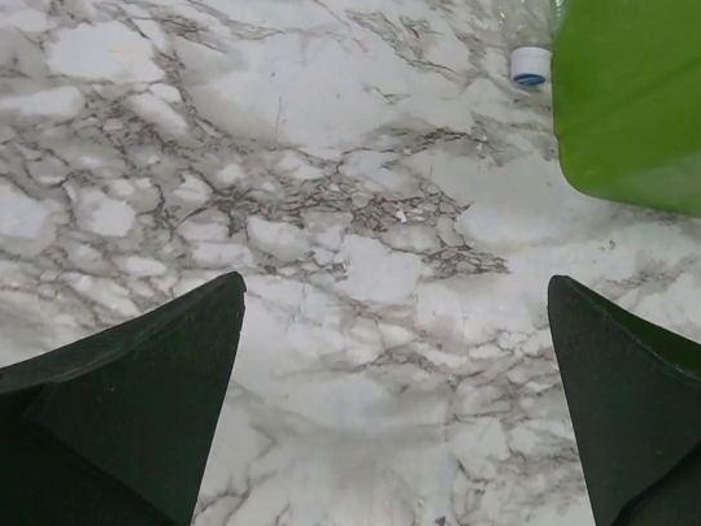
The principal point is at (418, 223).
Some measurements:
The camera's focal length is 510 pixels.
Report the vector from the camera to the marble as three numbers in meters, with axes x right, y down, z forward. -> (-0.100, -0.084, 0.328)
